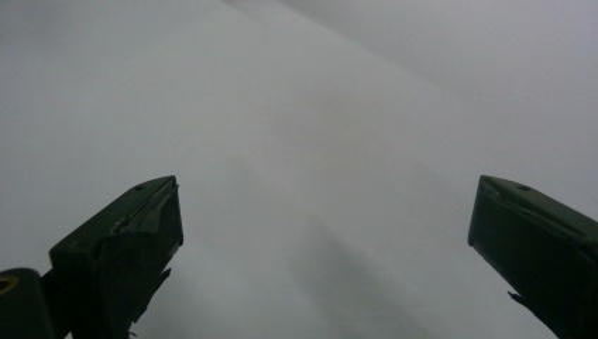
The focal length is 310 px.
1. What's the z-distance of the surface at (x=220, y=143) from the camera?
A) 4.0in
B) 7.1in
B
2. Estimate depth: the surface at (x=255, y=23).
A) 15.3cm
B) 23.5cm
B
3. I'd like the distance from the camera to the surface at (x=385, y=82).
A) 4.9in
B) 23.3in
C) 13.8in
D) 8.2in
D
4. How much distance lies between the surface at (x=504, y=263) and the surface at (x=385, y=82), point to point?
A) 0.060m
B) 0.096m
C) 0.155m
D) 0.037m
C
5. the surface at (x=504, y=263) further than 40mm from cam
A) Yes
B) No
A
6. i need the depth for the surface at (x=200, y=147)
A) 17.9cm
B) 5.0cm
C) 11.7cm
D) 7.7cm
A
